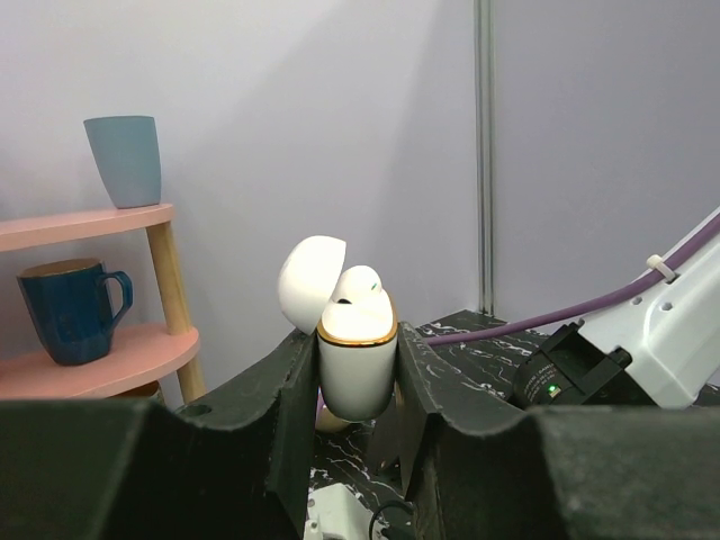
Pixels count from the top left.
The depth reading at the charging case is 0.12 m.
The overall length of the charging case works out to 0.05 m.
